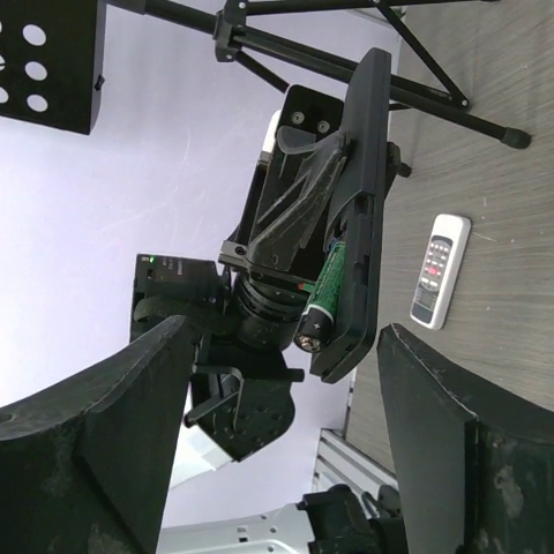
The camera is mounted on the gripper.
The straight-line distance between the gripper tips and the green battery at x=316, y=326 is 0.010 m.
